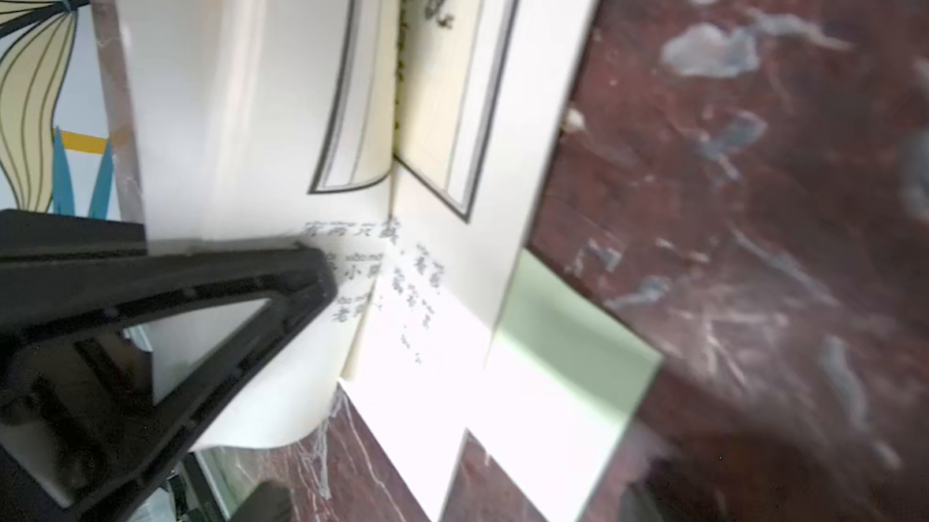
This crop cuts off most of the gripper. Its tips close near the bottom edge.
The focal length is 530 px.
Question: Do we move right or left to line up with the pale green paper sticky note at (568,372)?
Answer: Right.

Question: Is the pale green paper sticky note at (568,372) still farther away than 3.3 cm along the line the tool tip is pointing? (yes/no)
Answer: No.

